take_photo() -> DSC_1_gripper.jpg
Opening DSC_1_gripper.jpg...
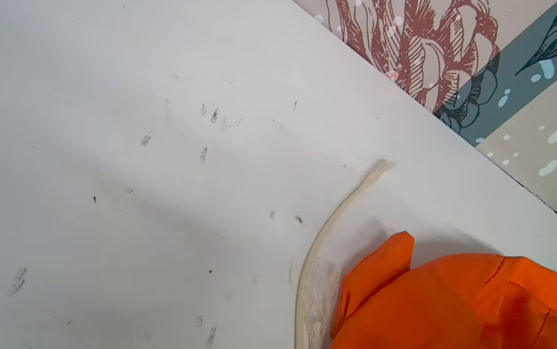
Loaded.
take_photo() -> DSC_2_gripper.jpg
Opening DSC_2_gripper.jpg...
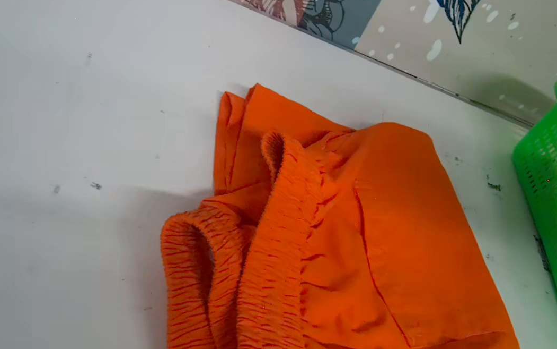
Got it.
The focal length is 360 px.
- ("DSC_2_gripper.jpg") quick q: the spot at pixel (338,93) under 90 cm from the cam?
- Yes
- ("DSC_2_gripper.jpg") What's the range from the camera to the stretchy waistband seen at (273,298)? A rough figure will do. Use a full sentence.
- The stretchy waistband seen at (273,298) is at a depth of 22 cm.
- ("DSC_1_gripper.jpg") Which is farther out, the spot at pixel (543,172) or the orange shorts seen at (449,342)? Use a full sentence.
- Out of the spot at pixel (543,172) and the orange shorts seen at (449,342), the one further from the camera is the spot at pixel (543,172).
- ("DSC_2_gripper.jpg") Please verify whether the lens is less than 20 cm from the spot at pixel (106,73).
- No
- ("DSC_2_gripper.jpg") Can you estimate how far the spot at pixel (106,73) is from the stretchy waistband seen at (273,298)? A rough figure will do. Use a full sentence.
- The spot at pixel (106,73) lies at a distance from the stretchy waistband seen at (273,298) of about 22 cm.
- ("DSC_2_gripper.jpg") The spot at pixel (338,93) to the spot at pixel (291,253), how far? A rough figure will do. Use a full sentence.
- The straight-line distance between the spot at pixel (338,93) and the spot at pixel (291,253) is 24 cm.
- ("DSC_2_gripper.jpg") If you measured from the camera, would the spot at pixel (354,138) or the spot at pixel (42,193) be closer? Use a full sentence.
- Looking at the spot at pixel (354,138) and the spot at pixel (42,193), the camera sits closer to the spot at pixel (42,193).
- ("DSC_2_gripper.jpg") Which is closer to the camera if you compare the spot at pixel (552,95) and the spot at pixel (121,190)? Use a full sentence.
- Between the spot at pixel (552,95) and the spot at pixel (121,190), the lens is nearest to the spot at pixel (121,190).
